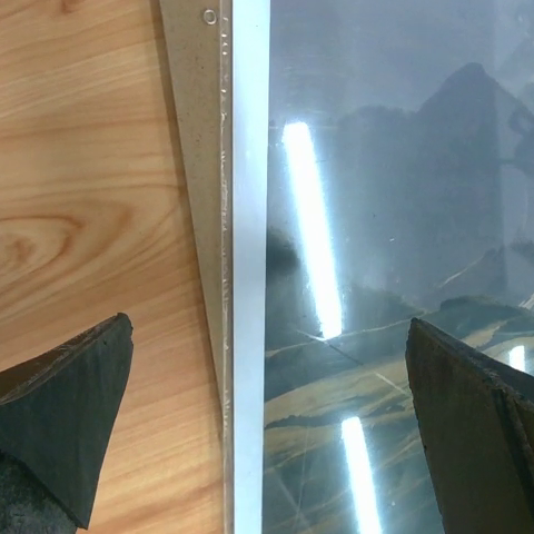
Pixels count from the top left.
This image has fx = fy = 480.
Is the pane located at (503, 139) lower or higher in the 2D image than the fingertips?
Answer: Higher.
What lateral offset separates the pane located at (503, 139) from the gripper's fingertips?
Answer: 0.096 m to the right.
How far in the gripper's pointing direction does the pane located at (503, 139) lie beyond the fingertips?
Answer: 0.085 m.
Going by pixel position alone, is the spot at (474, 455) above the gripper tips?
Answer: No.
